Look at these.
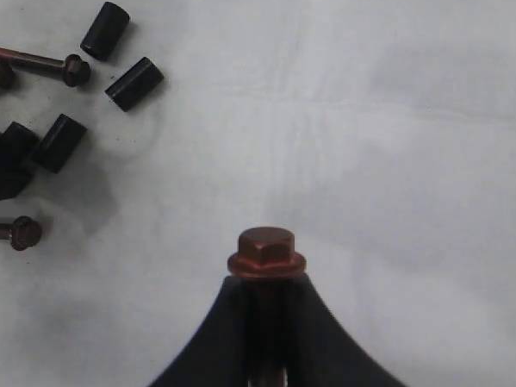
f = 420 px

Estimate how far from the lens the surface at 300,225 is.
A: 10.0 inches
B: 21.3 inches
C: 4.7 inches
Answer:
A: 10.0 inches
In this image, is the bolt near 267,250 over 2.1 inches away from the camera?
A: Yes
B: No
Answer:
A: Yes
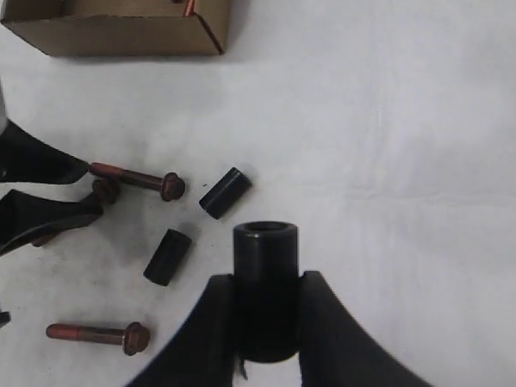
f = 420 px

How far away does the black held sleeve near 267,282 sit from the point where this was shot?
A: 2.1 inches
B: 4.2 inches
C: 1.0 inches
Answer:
B: 4.2 inches
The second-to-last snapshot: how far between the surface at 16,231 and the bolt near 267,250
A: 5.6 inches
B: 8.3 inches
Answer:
B: 8.3 inches
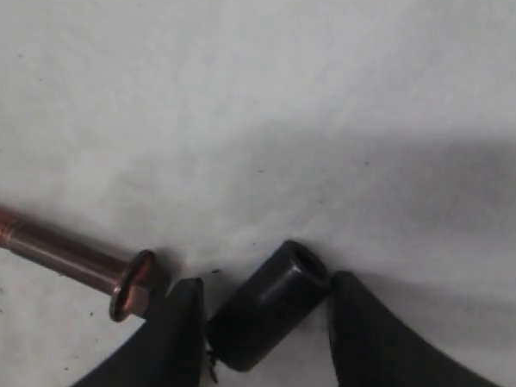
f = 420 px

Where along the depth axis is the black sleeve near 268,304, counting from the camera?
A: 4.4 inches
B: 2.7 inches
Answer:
A: 4.4 inches
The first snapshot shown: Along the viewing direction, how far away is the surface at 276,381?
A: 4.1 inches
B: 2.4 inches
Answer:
A: 4.1 inches
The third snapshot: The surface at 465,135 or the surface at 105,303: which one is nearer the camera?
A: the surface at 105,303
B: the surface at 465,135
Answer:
B: the surface at 465,135
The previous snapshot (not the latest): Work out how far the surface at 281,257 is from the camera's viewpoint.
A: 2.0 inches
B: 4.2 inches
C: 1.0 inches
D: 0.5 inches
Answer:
B: 4.2 inches
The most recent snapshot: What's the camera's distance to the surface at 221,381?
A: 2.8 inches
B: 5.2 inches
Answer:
B: 5.2 inches
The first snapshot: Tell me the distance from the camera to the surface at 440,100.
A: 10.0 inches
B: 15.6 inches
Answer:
A: 10.0 inches
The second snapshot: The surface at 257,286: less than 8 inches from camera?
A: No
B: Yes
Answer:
B: Yes
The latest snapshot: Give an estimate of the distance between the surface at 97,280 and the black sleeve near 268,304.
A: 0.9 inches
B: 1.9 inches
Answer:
B: 1.9 inches
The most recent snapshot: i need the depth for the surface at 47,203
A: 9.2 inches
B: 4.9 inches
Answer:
B: 4.9 inches
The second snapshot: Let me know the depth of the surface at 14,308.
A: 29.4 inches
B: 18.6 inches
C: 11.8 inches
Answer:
C: 11.8 inches
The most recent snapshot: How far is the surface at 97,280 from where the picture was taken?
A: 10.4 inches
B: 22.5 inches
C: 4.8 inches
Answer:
C: 4.8 inches
